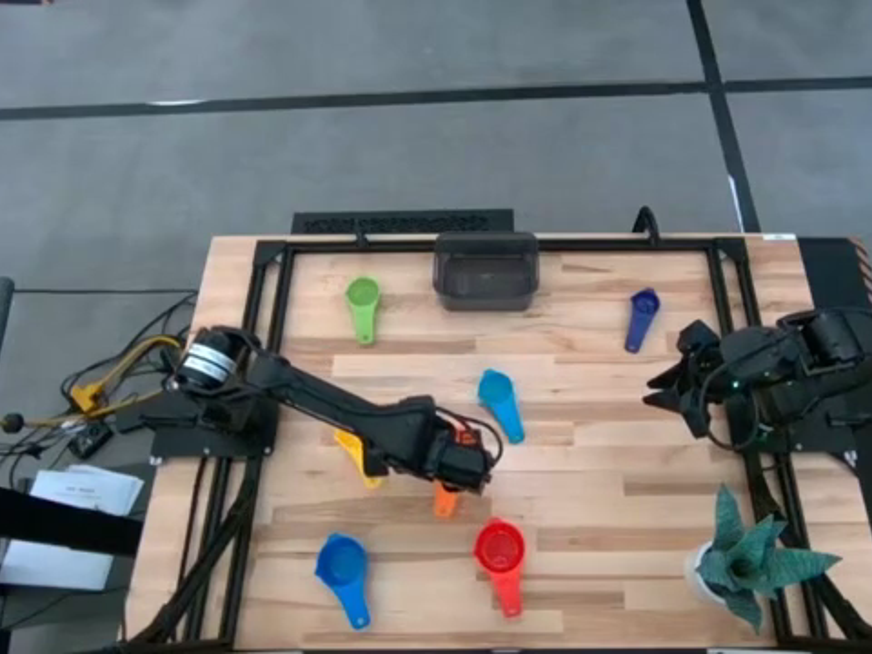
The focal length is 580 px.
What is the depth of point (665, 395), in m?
0.791
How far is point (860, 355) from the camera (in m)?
0.671
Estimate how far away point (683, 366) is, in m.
0.831
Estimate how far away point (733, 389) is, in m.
0.756
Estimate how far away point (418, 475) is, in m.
0.727
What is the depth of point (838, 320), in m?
0.689
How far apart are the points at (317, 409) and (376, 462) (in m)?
0.238
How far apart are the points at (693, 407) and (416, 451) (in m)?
0.346
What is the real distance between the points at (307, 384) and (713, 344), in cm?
51.4
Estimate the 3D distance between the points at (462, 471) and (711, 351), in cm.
35.4
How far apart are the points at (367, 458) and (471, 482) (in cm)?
20.4
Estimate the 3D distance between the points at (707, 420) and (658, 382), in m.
0.130
